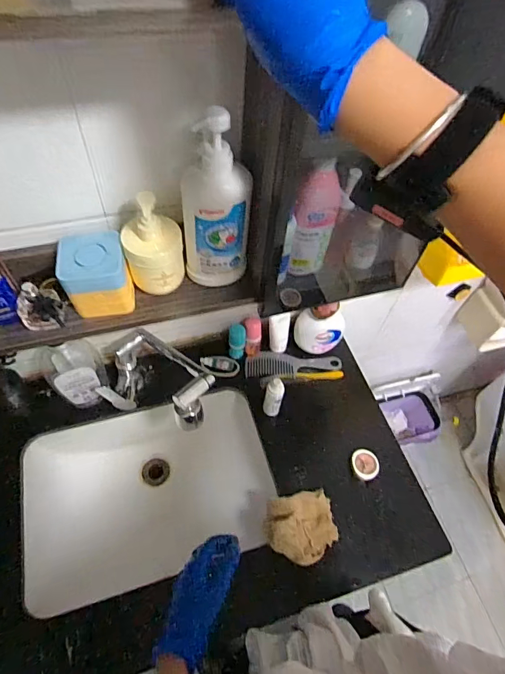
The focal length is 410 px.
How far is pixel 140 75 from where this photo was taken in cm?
44.3

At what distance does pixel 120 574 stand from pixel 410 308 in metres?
1.16

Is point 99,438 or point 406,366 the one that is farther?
point 406,366

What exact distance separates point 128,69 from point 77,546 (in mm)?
861

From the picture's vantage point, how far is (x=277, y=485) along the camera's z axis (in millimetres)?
794

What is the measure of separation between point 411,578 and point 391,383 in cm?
64.2

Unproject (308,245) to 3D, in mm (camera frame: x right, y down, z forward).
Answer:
(81, -132, 601)

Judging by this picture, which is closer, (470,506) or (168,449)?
(168,449)

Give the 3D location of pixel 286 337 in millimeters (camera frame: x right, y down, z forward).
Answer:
(74, 2, 896)

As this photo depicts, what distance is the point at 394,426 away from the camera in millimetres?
1567

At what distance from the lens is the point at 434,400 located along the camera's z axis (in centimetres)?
148.3

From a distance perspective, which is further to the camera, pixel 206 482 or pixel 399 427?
pixel 399 427

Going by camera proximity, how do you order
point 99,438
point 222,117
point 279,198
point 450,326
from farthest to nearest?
point 450,326 > point 99,438 > point 279,198 > point 222,117

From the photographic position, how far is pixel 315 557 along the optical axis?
0.68 m

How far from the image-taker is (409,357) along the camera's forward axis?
1.48m

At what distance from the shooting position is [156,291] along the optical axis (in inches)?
22.82

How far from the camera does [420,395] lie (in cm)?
149.5

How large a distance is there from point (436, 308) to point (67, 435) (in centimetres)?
115.2

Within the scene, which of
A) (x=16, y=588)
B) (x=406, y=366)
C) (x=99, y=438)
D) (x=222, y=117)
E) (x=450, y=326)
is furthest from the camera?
(x=406, y=366)

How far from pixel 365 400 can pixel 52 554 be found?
2.315ft

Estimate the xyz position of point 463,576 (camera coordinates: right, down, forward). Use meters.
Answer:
(0.713, 0.806, 1.399)

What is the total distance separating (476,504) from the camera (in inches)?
59.61

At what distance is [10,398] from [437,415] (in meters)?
1.32
